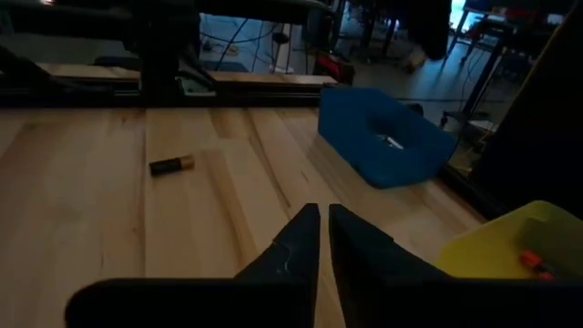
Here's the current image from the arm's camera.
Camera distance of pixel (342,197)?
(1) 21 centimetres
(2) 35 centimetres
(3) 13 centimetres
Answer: (2) 35 centimetres
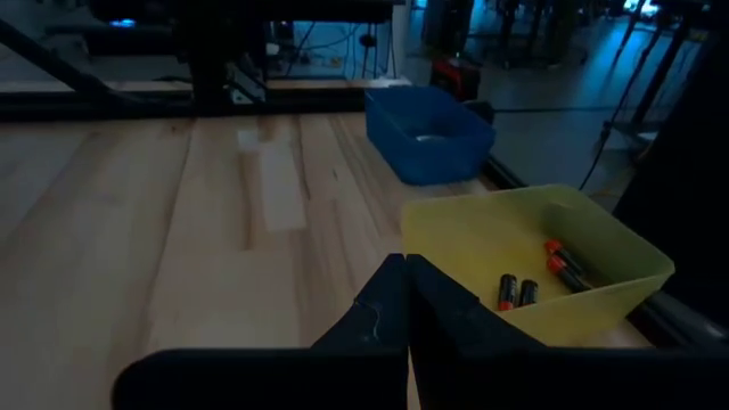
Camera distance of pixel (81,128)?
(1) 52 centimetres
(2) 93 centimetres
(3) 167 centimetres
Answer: (1) 52 centimetres
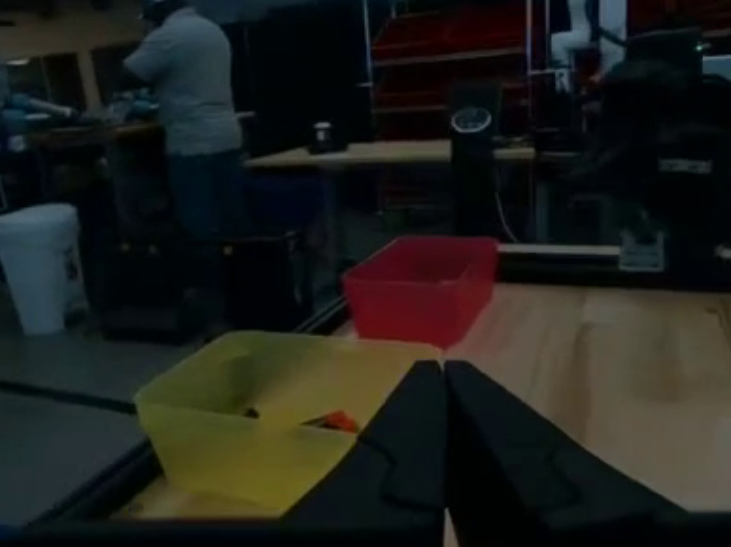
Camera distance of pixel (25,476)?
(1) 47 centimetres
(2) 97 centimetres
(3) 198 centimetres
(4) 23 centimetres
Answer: (3) 198 centimetres
